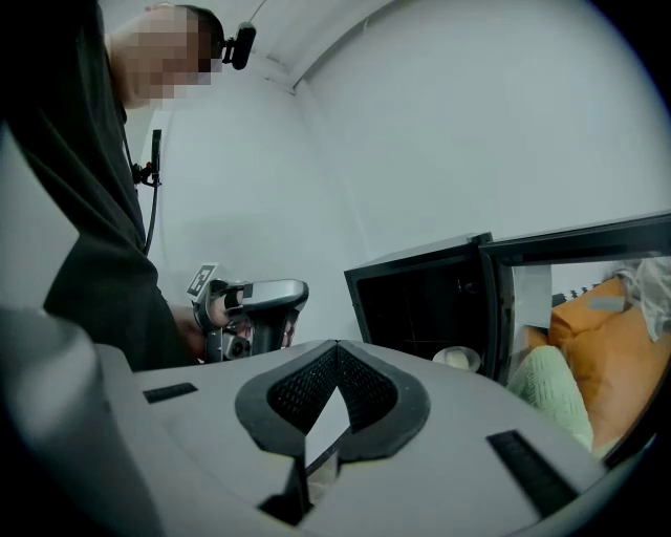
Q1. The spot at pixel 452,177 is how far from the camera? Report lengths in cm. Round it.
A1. 57

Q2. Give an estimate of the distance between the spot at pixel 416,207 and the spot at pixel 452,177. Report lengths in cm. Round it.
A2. 22

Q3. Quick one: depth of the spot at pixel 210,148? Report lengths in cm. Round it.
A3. 53

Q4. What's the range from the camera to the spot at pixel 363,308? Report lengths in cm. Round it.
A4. 46

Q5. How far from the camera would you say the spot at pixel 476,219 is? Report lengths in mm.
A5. 547

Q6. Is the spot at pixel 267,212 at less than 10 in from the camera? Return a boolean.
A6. False

